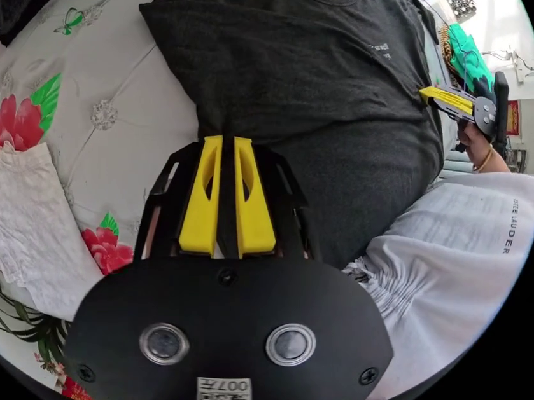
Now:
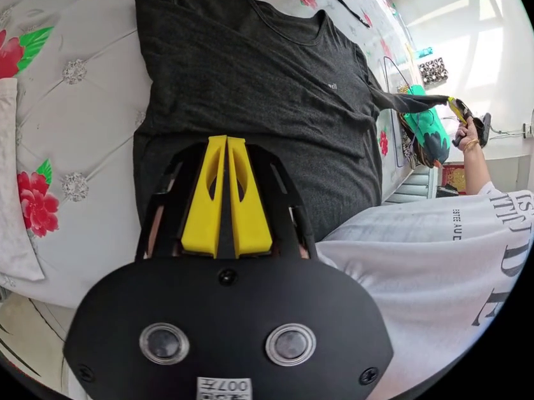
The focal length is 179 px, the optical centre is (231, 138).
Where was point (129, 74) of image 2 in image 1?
[166, 99]
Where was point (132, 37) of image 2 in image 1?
[154, 55]
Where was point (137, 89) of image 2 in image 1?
[180, 115]
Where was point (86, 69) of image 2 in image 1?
[116, 108]
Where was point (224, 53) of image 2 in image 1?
[266, 42]
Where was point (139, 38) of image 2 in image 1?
[162, 54]
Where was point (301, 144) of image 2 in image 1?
[368, 125]
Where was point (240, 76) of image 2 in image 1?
[292, 65]
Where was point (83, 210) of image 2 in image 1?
hidden
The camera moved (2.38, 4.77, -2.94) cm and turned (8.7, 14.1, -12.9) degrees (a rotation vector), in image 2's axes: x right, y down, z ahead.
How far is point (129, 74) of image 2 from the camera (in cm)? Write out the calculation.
Match in image 1: (166, 99)
Lens distortion: too large to triangulate
Depth by eye ≈ 20.5 cm
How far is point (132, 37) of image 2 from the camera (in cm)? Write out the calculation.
Match in image 1: (154, 55)
Lens distortion: too large to triangulate
Depth by eye ≈ 20.8 cm
